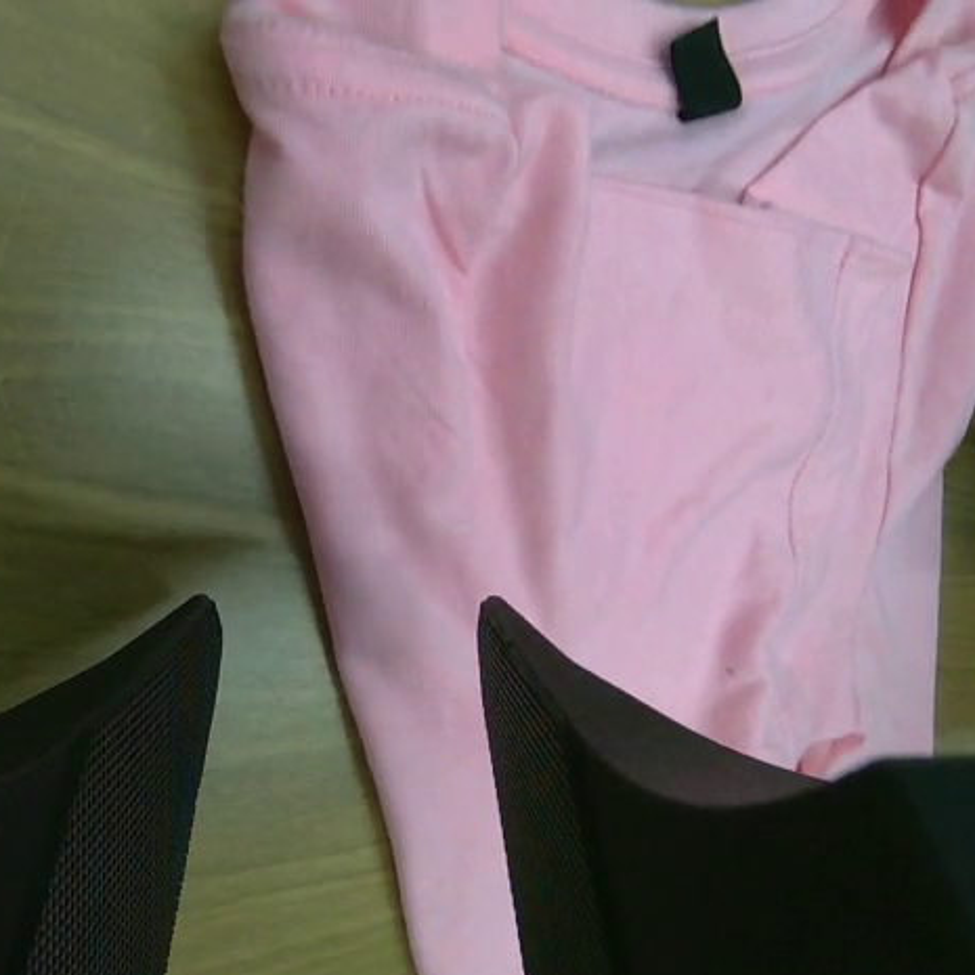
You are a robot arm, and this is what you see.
The pink cloth at (617,367) sits 4.0in from the gripper's fingertips.
Straight-line range from the fingertips to the dark neck tag at (701,68): 6.2in.
